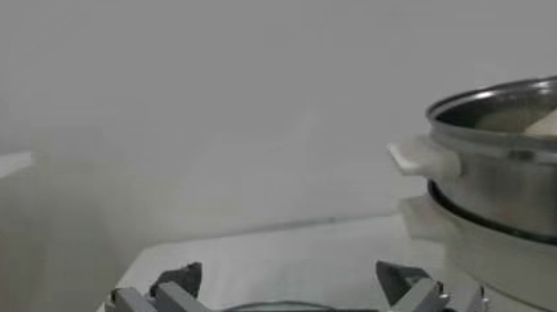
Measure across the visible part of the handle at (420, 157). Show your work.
Actual span ~ 5.3 cm
Edge pixels: (392, 157), (458, 157)
Apparent span = 458 - 392 = 66 px
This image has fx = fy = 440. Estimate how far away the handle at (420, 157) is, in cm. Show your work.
Distance from the camera = focal length * actual span / apparent span = 440 * 5.3 / 66 = 35.3 cm
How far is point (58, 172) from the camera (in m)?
0.761
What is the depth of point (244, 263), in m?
0.650
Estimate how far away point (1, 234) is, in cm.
80.1
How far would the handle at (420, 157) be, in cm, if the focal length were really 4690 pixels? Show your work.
Distance from the camera = focal length * actual span / apparent span = 4690 * 5.3 / 66 = 376.6 cm
